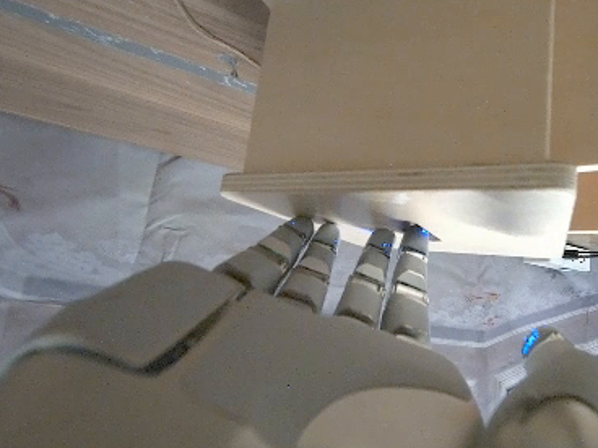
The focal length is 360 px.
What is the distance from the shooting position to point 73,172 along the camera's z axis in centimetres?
51.2

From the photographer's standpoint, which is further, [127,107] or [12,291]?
[12,291]

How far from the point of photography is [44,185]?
1.646 ft

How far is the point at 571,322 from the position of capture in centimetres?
70.8

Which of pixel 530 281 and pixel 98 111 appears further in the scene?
pixel 530 281

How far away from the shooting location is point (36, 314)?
482 mm

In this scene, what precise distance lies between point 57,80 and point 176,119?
8.1cm

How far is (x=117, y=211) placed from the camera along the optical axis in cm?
51.9

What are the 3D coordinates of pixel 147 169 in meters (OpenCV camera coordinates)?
(-0.191, -0.066, 0.532)

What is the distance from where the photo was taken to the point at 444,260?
0.629m

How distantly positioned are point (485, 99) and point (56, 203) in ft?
1.726

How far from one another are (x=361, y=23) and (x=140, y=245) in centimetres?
45.9

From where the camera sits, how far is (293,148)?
0.443 ft

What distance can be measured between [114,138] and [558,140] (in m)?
0.434

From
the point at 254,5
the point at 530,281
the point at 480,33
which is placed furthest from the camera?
the point at 530,281

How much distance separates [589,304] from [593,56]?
922mm

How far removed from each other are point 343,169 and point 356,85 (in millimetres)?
28

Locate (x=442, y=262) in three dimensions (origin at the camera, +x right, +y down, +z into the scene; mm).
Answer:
(268, 66, 627)

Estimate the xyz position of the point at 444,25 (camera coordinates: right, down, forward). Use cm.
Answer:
(4.5, -5.7, 10.6)

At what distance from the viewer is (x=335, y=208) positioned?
132 mm

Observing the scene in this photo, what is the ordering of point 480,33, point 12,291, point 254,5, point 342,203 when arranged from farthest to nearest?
1. point 12,291
2. point 254,5
3. point 342,203
4. point 480,33

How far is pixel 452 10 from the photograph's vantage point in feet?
0.344

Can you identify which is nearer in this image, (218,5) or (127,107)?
(218,5)
